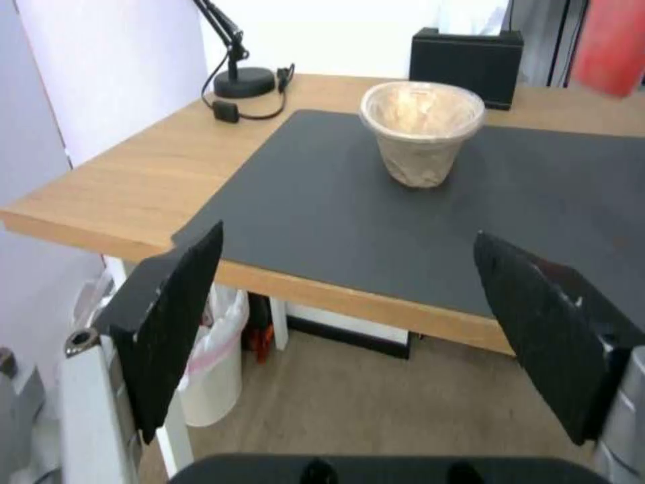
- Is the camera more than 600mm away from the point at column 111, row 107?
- Yes.
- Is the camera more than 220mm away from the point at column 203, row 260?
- No.
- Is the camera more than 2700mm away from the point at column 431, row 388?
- No.
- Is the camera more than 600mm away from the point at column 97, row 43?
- Yes.
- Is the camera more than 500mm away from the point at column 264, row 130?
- Yes.
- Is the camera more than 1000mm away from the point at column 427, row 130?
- No.
